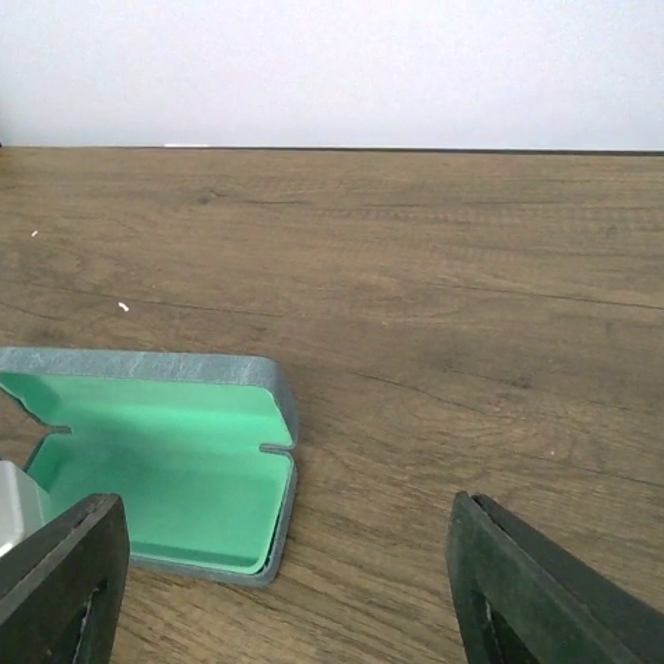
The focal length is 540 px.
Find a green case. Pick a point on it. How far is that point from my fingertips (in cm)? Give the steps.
Where the fingertips would meet: at (287, 527), depth ≈ 9.5 cm
Green case: at (187, 435), depth ≈ 30.3 cm
Forward = object depth − fingertip depth = 30.3 − 9.5 = 20.8 cm
Right of the fingertips ≈ -5.2 cm
Down from the fingertips ≈ 2.3 cm
Distance = √(forward² + right² + down²) = √(20.8² + (-5.2)² + 2.3²) = 21.6 cm
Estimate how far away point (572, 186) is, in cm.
41.3
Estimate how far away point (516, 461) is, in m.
0.272
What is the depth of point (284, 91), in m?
0.534
